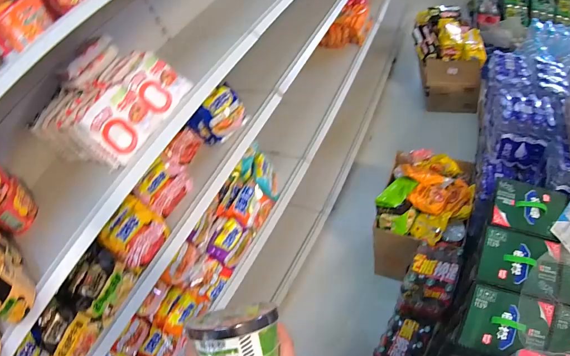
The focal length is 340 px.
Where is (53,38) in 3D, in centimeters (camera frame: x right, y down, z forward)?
(-42.1, -26.5, 49.3)

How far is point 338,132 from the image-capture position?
2085mm

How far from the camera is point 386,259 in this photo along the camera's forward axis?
141.6 centimetres

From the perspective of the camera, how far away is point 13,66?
17.96 inches

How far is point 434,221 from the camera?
1.164 m

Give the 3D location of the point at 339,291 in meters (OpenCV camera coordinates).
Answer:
(0.274, 0.541, 1.584)

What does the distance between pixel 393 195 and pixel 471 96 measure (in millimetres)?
1253

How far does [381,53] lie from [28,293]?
2.592 m

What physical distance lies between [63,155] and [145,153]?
330 mm

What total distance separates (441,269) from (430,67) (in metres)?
1.385

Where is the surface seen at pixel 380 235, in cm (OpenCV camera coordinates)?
(38.4, 22.7, 131.5)

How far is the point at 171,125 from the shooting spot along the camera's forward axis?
0.775 metres

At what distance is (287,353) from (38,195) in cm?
88.1

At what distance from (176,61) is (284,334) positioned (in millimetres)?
1098

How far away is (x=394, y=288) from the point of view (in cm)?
151.5

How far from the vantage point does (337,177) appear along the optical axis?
74.82 inches

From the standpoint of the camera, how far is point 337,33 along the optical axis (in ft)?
6.086

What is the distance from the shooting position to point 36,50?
47.2 centimetres
